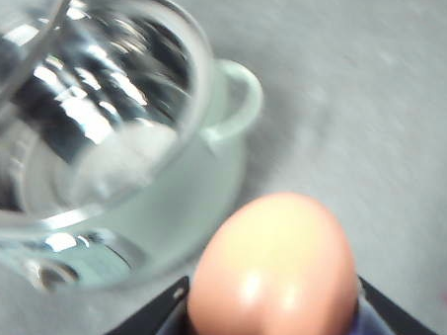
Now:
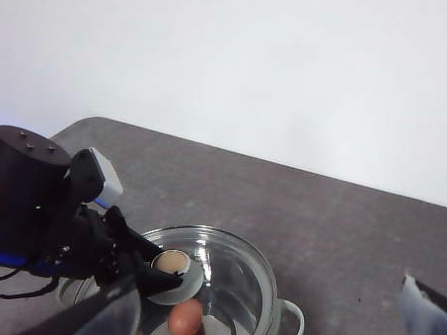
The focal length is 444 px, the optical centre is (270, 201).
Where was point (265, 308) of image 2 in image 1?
[200, 79]
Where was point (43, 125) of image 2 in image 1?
out of view
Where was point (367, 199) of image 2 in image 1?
out of view
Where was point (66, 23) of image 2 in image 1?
out of view
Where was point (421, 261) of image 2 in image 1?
out of view
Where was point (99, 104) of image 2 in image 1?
out of view
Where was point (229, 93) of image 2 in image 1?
out of view
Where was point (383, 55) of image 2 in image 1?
out of view
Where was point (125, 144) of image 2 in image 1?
out of view
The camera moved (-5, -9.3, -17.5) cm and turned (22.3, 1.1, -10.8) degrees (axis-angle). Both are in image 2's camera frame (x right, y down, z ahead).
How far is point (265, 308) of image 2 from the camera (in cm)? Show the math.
Match in image 1: (200, 79)
Lens distortion: small
With the camera's turn undone = (200, 79) rotated by (-22.3, -1.1, 10.8) degrees = (201, 243)
Parallax in y = 243 − 308 = -65 px
Pixels from centre = 243 − 201 = 42 px
Depth = (focal length × move down − pixels from centre × move ahead) / parallax = (444 × (-9.3) − 42 × (-17.5)) / (-65) = (-4129.2 − (-735)) / (-65) = -3394.2 / (-65) = 52.2 cm
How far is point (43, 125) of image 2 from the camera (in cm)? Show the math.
Match in image 1: out of view, so can't triangulate
Depth by eye ≈ 123.0 cm
